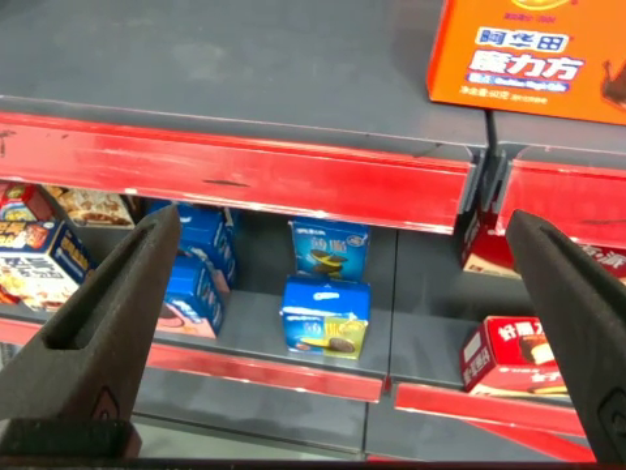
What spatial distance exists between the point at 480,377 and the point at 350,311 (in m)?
0.173

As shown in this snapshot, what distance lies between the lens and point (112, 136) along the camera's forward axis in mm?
232

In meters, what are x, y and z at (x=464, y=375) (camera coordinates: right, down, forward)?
(0.192, 0.177, 0.533)

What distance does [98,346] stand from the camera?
78mm

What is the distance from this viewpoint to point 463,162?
206mm

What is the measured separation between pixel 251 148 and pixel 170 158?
0.048m

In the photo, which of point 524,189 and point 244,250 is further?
point 244,250

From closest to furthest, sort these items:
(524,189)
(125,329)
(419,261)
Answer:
1. (125,329)
2. (524,189)
3. (419,261)

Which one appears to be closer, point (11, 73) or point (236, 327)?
point (11, 73)

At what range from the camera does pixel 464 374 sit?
0.533 meters

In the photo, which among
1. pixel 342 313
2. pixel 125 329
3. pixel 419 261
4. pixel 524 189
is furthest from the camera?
pixel 419 261

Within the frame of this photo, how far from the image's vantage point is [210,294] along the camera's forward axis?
532 millimetres

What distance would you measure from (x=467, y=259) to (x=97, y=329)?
0.585 meters

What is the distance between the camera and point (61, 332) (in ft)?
0.265

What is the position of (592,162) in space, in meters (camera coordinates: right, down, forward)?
(0.135, -0.035, 0.202)

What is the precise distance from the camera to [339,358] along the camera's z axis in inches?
22.08

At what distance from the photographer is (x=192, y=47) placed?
0.872ft

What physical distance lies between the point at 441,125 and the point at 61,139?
208 mm

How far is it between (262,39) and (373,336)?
421mm

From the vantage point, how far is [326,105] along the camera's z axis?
0.228m

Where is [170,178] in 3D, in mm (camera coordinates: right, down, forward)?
(-81, -32, 241)

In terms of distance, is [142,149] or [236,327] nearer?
[142,149]

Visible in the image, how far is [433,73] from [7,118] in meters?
0.235
